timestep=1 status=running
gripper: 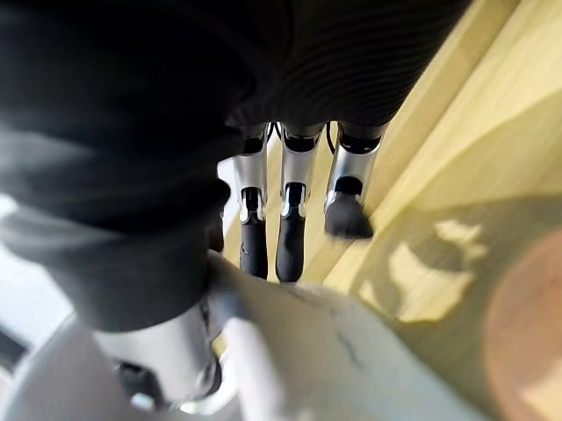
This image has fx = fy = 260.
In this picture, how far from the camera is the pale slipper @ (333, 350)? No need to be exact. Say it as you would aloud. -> Eight centimetres.
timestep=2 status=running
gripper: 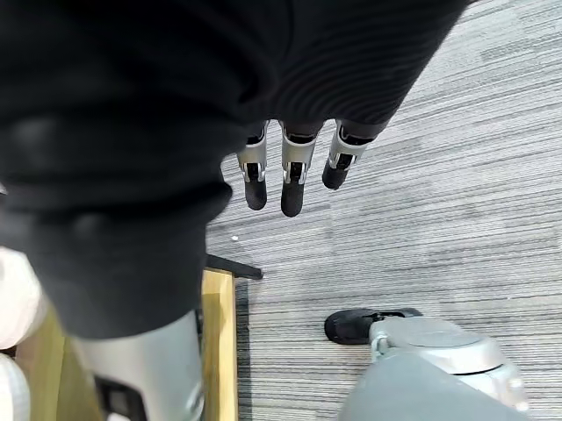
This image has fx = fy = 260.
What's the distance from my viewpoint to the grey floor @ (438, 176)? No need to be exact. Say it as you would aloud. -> Fifty-two centimetres.
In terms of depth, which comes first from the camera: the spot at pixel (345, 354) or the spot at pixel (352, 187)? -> The spot at pixel (345, 354).
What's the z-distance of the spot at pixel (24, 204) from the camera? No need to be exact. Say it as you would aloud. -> Four centimetres.
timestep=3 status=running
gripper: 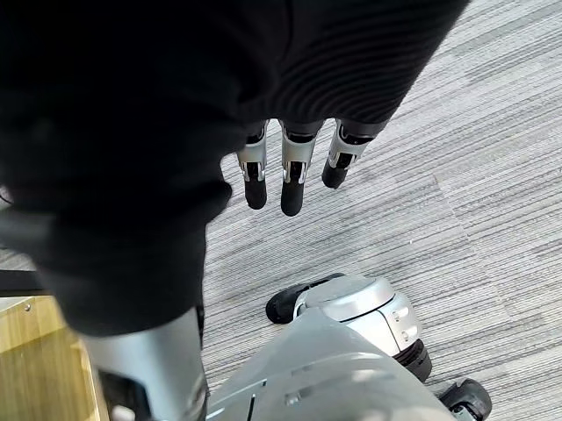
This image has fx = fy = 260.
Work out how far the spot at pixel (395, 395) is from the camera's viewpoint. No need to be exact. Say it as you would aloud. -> Eleven centimetres.
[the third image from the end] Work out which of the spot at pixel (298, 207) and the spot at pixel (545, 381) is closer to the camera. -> The spot at pixel (545, 381).
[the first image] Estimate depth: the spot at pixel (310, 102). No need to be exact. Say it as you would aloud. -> Seven centimetres.
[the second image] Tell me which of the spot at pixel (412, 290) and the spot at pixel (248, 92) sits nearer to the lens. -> The spot at pixel (248, 92).
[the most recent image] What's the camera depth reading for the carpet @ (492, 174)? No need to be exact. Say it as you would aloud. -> Forty-eight centimetres.
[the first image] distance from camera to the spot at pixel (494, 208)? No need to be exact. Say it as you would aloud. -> Twelve centimetres.
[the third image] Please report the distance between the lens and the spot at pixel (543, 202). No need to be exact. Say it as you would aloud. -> Forty-five centimetres.
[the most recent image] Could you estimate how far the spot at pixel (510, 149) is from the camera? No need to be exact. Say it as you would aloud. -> Forty-eight centimetres.
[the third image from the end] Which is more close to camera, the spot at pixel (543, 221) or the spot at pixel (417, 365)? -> The spot at pixel (417, 365).
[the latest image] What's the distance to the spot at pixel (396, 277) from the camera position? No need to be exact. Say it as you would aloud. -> Forty-nine centimetres.
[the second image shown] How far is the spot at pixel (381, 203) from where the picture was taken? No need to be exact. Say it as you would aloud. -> Fifty-five centimetres.
